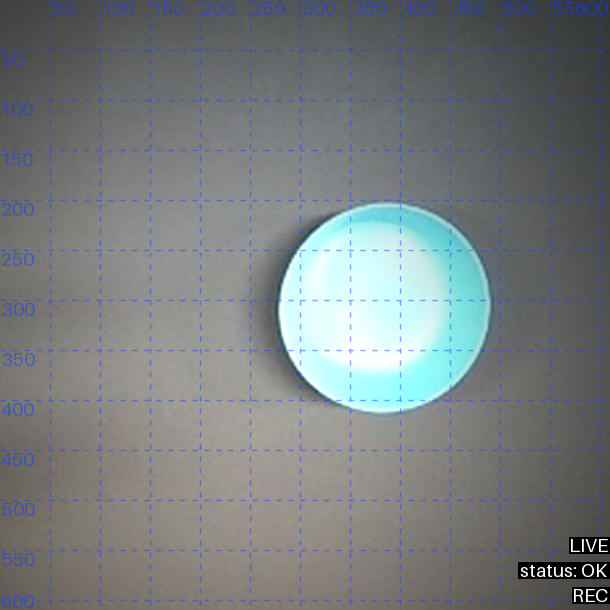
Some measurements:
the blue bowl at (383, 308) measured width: 126 mm
